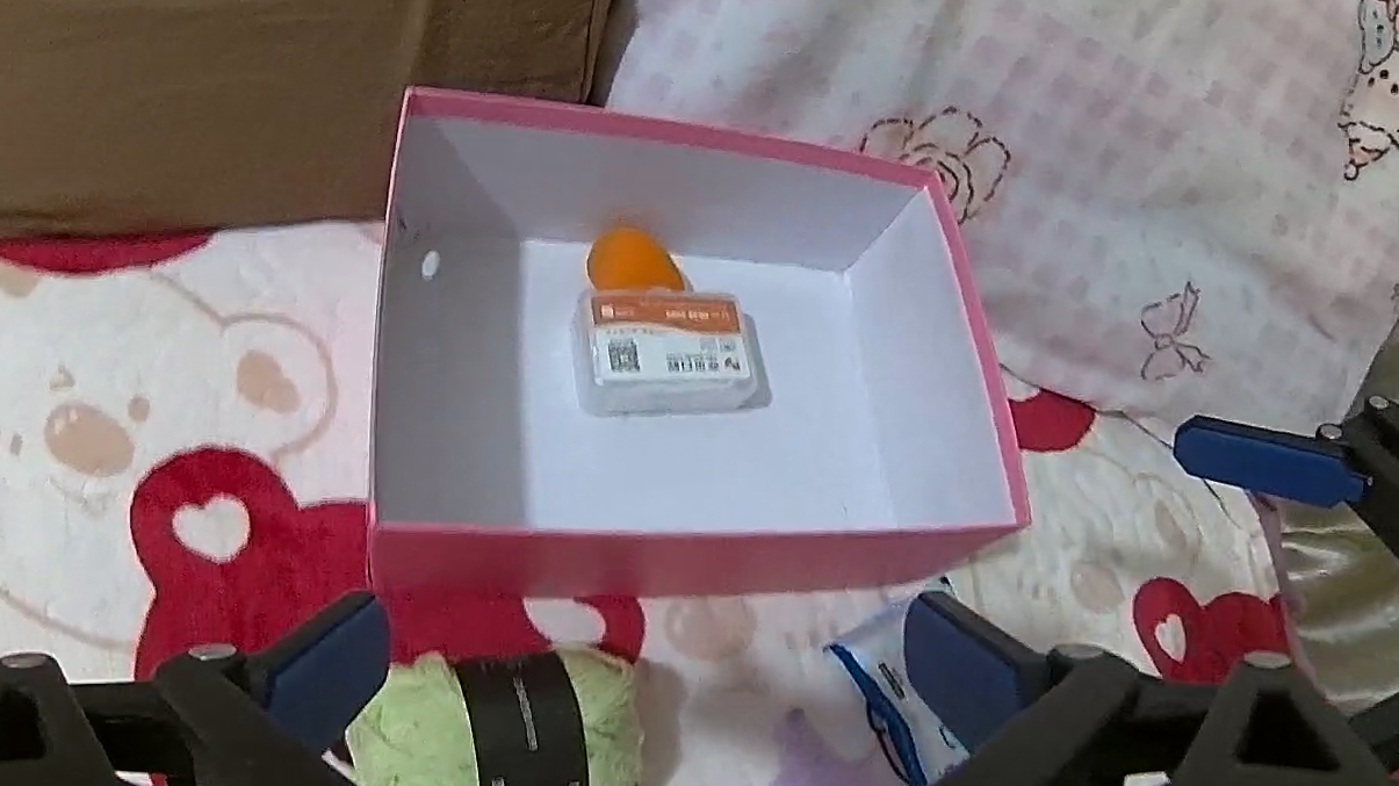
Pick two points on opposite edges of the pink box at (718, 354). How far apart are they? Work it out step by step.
Actual size ≈ 31.3 cm
Opposite edges: (377, 338), (997, 368)
Apparent size = √((997 - 377)² + (368 - 338)²) = 621 px
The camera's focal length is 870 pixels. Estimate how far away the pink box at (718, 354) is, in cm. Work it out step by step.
Distance = focal length × actual size / apparent size = 870 × 31.3 / 621 = 43.9 cm
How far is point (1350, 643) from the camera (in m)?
0.498
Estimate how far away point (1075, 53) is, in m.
0.410
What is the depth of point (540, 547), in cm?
31.6
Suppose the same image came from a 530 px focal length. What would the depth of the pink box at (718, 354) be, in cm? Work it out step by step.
Distance = focal length × actual size / apparent size = 530 × 31.3 / 621 = 26.7 cm
